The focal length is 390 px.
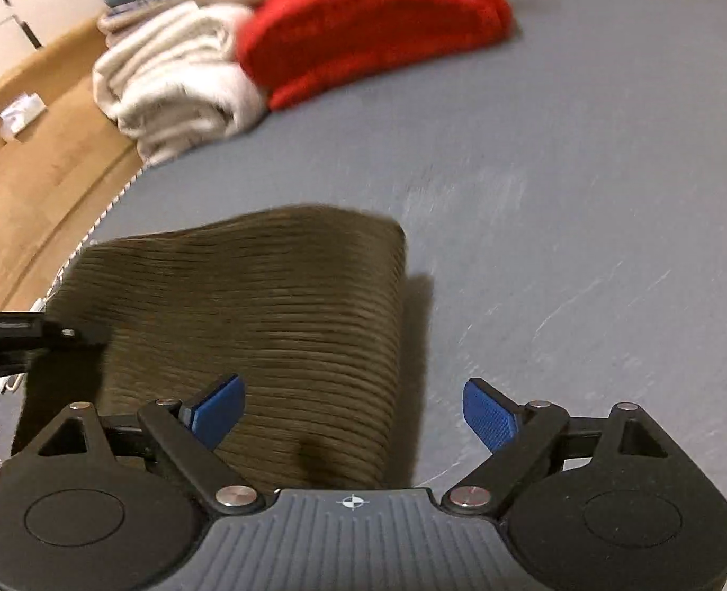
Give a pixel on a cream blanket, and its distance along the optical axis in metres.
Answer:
(173,87), 0.874 metres

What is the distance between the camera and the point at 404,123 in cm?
57.3

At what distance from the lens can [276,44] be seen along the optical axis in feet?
2.422

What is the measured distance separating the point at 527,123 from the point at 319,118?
0.446m

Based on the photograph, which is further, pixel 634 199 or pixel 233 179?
pixel 233 179

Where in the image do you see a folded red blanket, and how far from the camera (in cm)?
(369, 13), 63.5 cm

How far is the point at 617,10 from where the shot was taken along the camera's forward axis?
1.920ft

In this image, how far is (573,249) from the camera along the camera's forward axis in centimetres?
29.9

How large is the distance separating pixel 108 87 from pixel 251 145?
719 mm

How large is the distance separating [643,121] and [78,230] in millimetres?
1420

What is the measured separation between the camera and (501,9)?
586 mm

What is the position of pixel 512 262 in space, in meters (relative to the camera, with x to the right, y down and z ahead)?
(0.127, -0.028, 0.321)

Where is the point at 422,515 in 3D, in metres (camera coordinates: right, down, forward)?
(0.009, 0.034, 0.055)

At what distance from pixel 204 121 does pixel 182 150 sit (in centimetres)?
19.8

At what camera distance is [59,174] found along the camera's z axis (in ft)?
3.093

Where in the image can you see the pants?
(263, 315)

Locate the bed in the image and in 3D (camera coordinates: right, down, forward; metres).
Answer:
[597, 172], at (0.238, -0.124, 0.340)

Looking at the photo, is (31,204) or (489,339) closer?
(489,339)

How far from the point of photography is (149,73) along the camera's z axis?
35.30 inches

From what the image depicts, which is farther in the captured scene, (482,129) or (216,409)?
(482,129)

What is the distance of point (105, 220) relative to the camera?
1.086m
